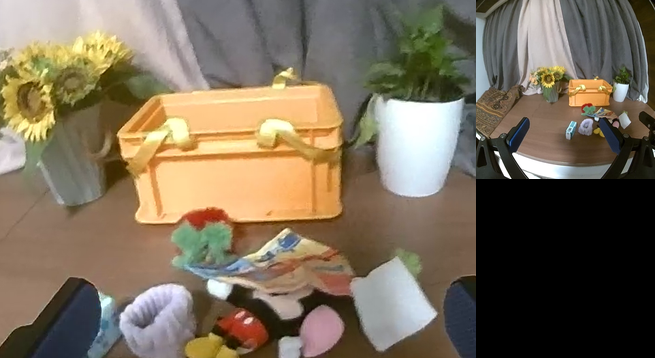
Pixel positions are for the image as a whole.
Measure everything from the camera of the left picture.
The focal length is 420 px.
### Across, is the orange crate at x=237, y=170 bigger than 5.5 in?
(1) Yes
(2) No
(1)

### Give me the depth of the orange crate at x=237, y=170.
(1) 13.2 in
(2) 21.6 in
(2)

